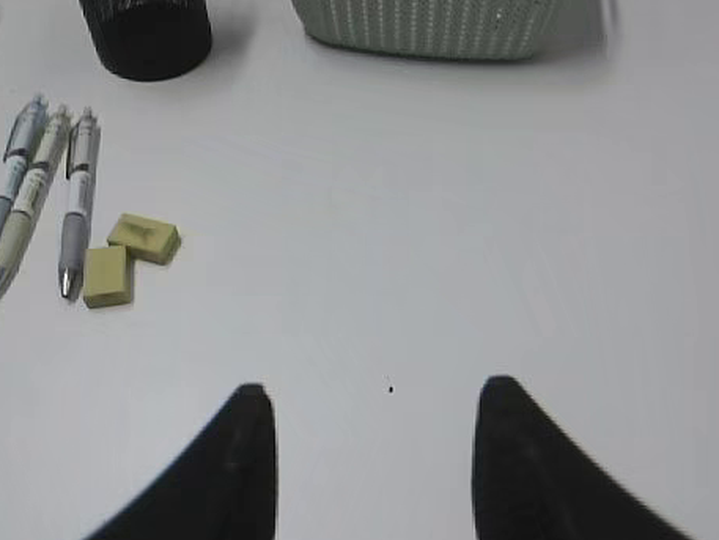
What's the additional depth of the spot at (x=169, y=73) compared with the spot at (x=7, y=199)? 2.7 inches
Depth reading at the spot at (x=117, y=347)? 14.6 inches
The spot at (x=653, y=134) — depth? 17.8 inches
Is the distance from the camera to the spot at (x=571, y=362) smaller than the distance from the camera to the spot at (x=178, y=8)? yes
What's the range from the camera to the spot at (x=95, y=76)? 19.5 inches
